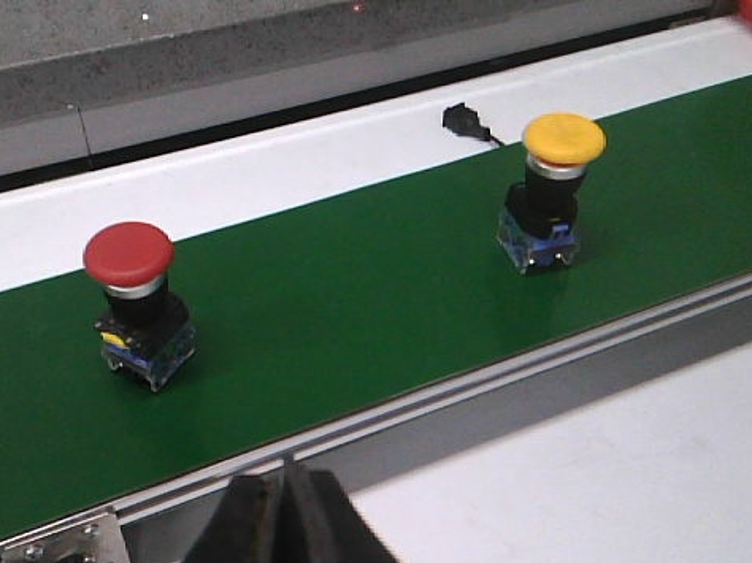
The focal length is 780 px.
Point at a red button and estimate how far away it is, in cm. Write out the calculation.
Location: (129, 254)
Edges: (84, 255), (173, 255)
Apparent size = 173 - 84 = 89 px
Physical size ~ 3.6 cm
Distance = focal length * physical size / apparent size = 780 * 3.6 / 89 = 31.6 cm
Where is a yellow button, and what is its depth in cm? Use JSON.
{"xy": [559, 138], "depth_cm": 35.9}
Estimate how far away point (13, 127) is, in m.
0.558
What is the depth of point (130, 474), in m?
0.342
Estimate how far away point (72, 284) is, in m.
0.423
